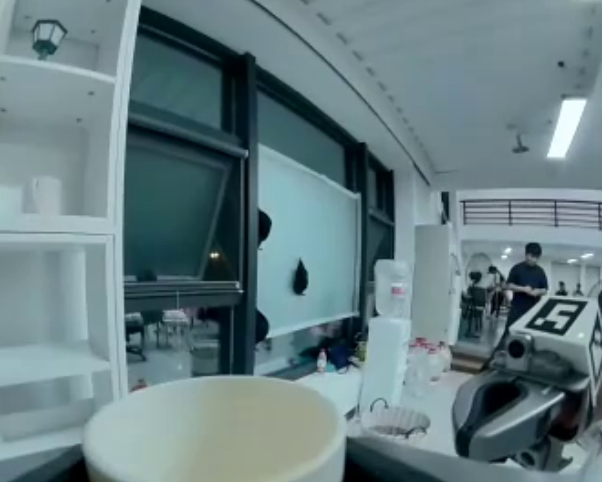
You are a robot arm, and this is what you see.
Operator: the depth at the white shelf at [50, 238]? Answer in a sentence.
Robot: Looking through the camera, the white shelf at [50, 238] is about 13.3 inches away.
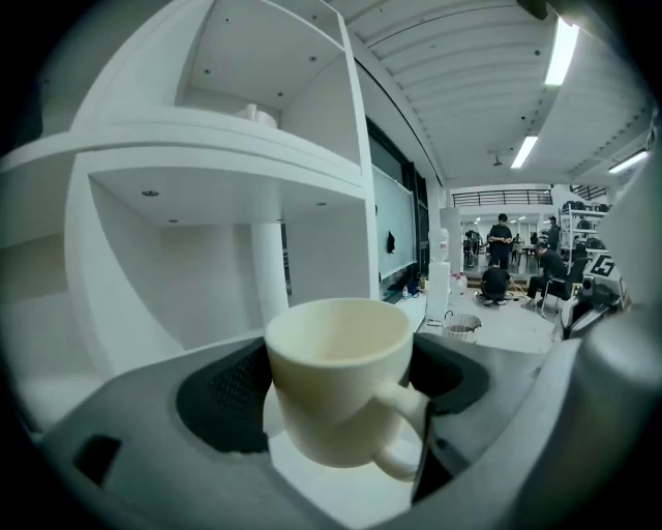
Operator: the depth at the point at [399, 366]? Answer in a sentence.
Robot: Looking through the camera, the point at [399, 366] is about 2.5 inches away.
